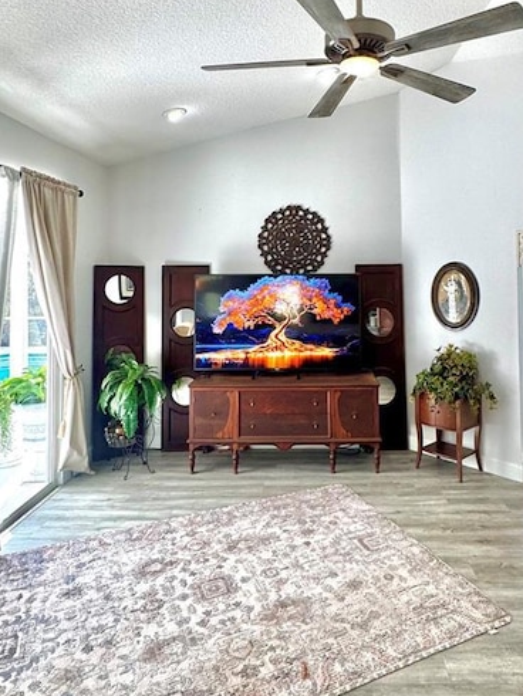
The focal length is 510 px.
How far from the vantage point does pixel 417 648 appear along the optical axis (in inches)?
95.5

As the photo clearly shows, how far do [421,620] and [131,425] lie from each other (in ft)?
9.03

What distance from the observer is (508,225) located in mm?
3975

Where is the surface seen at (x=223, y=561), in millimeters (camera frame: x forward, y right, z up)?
(3253, -194, -1189)

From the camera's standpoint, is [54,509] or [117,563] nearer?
[117,563]

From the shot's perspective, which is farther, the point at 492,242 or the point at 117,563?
the point at 492,242

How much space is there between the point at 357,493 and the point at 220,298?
79.8 inches

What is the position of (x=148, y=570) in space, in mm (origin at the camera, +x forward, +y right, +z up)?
(3202, -610, -1196)

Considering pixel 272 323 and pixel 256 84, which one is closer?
pixel 256 84

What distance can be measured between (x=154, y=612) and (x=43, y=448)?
209 centimetres

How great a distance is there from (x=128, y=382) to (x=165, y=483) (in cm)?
88

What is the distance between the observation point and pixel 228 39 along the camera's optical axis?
280cm

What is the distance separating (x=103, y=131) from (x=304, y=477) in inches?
133

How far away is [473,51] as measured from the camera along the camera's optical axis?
12.3 ft

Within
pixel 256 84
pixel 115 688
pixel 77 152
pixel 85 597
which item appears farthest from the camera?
pixel 77 152

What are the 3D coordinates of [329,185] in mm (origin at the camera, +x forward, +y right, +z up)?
(4931, 694, 1678)

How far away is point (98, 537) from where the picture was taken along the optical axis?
11.9 ft

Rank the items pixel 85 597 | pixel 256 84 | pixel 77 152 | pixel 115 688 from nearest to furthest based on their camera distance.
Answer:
pixel 115 688 < pixel 85 597 < pixel 256 84 < pixel 77 152

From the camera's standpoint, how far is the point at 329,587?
2.93 meters

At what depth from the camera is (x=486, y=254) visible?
4.13 m

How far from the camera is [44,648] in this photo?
2605 mm

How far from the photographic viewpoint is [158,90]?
135 inches

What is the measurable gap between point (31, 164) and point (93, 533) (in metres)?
2.66
